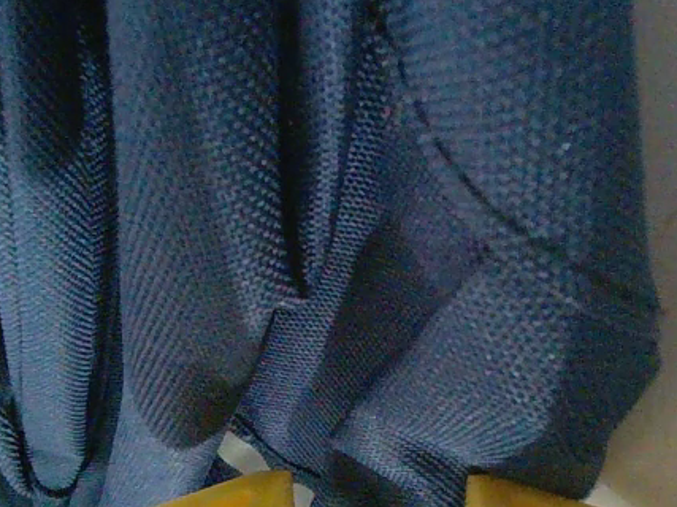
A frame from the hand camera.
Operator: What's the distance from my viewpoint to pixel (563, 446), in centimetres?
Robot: 7 centimetres
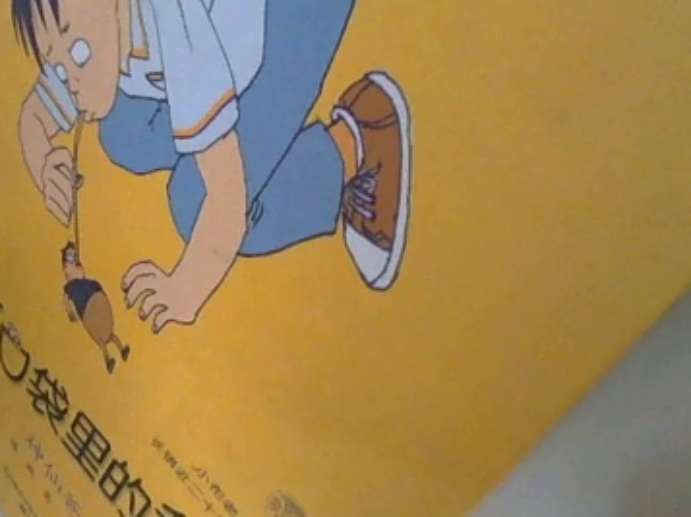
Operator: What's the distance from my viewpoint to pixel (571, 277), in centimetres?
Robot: 8 centimetres
